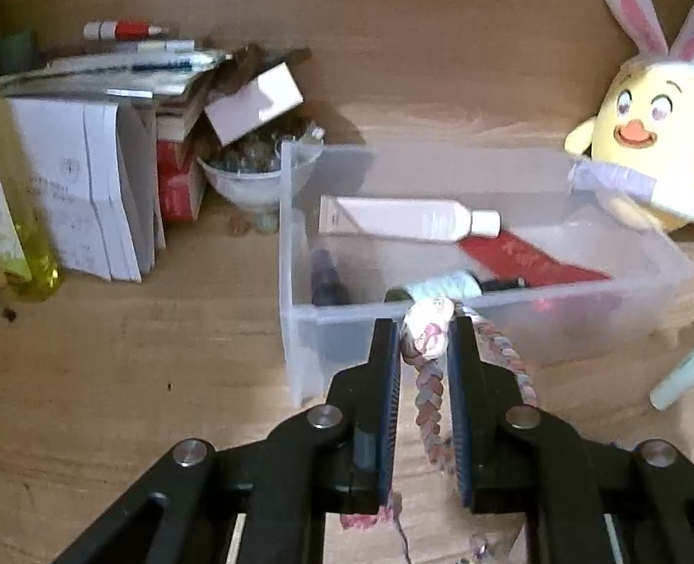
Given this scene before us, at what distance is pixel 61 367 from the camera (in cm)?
24.0

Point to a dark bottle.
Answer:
(462, 286)

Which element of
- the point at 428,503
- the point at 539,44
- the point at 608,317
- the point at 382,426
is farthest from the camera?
the point at 539,44

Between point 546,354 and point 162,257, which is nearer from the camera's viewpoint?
point 546,354

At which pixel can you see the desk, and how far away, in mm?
(103,403), 228 mm

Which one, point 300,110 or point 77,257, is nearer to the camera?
point 77,257

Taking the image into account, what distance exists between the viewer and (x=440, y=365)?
124 mm

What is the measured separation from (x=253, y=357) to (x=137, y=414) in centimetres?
8.1

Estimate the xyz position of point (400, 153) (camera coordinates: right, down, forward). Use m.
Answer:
(0.038, -0.093, 0.311)

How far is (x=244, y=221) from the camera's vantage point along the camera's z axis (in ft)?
1.164

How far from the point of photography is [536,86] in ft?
1.289

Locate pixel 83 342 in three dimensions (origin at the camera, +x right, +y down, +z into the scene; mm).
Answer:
(-178, 45, 257)

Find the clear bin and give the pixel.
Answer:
(671, 260)

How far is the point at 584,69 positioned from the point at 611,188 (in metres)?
0.177

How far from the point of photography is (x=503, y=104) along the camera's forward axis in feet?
1.333

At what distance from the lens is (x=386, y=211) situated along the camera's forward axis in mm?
334

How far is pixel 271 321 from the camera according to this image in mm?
286

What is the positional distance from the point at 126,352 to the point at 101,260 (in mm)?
75

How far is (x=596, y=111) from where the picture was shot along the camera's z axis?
0.415 m

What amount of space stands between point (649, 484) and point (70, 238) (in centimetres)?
34.0

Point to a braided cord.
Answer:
(430, 398)
